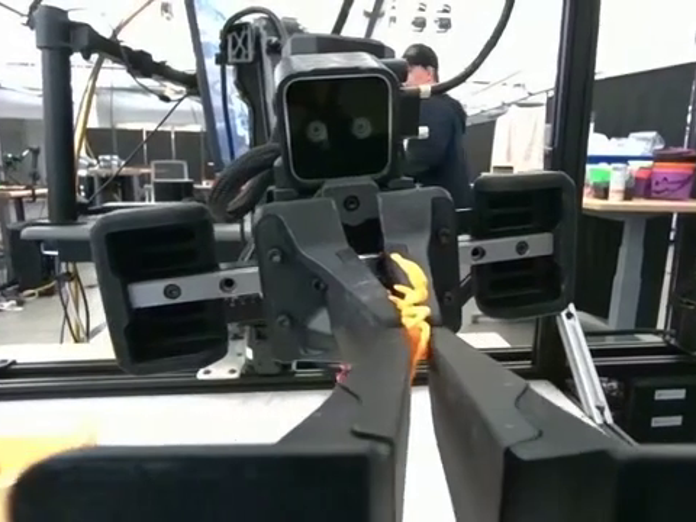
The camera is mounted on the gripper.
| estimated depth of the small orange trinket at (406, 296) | 0.4ft. |
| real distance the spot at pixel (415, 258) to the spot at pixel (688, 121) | 9.4ft. |
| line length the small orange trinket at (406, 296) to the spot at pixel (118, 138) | 19.5ft. |
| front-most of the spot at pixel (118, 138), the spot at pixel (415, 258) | The spot at pixel (415, 258). |
